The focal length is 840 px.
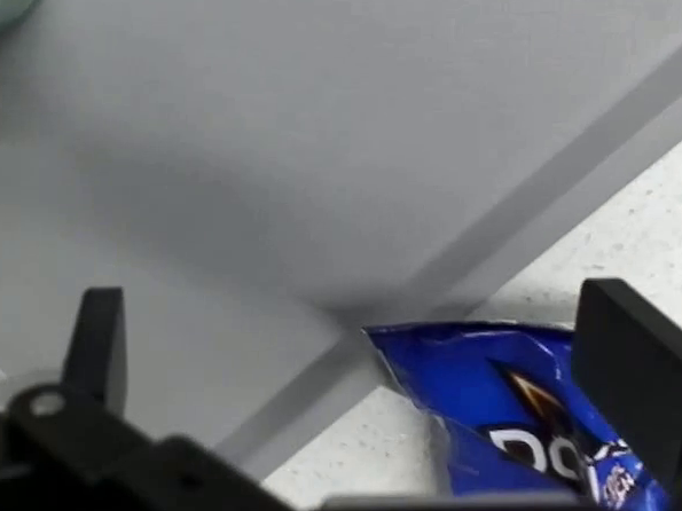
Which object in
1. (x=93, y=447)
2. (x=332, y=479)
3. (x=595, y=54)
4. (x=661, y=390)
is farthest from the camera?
(x=332, y=479)

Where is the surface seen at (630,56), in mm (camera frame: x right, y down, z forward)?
(98, -69, 310)

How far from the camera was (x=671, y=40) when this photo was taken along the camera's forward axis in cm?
30.7

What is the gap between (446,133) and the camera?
12.63 inches

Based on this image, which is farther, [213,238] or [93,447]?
[213,238]

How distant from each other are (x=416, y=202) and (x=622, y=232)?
0.074 metres

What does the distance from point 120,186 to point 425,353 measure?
0.136 meters

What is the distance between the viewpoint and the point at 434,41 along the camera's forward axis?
0.309 m

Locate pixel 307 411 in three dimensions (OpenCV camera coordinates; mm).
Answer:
(-15, 67, 366)

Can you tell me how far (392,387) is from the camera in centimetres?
36.0

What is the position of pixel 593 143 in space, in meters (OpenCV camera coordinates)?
(0.088, -0.040, 0.321)

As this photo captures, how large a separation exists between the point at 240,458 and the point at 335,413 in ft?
0.163

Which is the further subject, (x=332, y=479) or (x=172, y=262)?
(x=332, y=479)

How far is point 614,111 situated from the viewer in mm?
317

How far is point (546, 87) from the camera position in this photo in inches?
12.35

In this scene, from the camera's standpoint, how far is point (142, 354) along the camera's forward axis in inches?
14.19

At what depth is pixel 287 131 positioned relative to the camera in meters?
0.322

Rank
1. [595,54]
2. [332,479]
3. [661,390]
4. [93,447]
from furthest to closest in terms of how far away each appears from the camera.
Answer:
[332,479], [595,54], [661,390], [93,447]

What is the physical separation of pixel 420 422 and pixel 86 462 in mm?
279

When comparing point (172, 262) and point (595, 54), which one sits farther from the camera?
point (172, 262)

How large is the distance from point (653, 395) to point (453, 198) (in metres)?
0.190

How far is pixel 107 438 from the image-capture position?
4.12 inches
